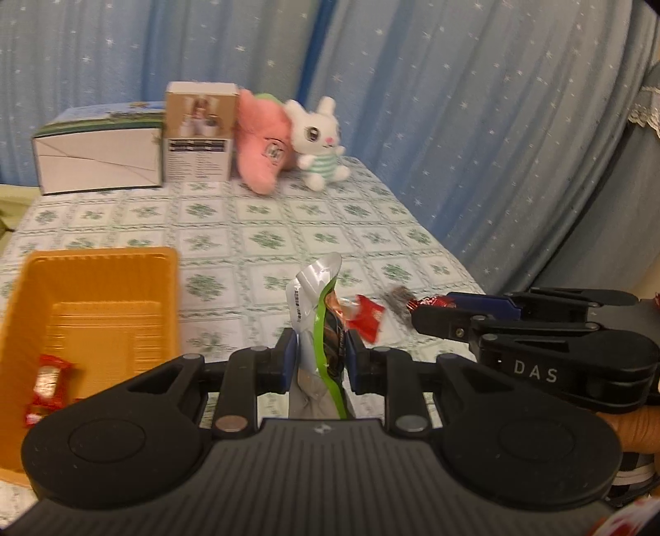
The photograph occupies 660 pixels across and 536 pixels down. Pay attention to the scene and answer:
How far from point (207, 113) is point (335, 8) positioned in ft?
1.390

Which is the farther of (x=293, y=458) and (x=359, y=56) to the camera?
(x=359, y=56)

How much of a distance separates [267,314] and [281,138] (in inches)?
14.82

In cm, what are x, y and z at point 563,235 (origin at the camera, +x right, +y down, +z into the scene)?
(103.4, -10.9, 102.0)

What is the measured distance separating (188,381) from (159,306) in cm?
31.1

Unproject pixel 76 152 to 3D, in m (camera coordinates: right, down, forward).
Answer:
(-0.448, -0.197, 0.401)

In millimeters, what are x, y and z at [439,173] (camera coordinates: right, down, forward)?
(391, -292, 950)

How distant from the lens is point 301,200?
1.976ft

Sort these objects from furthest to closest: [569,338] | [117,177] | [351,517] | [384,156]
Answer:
[384,156] > [117,177] > [569,338] > [351,517]

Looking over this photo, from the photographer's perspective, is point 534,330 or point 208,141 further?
point 208,141

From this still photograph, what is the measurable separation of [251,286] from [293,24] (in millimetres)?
610

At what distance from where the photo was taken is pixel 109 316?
0.307 metres

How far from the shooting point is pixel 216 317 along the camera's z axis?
14.08 inches

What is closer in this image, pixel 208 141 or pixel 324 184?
pixel 208 141

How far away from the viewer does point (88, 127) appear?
39.6 centimetres

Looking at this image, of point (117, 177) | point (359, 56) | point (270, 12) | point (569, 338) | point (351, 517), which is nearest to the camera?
point (351, 517)

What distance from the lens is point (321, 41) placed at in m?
0.623

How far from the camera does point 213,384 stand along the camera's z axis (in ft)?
0.293

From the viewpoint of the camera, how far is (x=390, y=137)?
884mm

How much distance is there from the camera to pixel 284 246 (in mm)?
483

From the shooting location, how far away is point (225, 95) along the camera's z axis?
1.563ft

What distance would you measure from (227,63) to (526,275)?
1433 mm

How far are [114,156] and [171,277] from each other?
33.2 cm
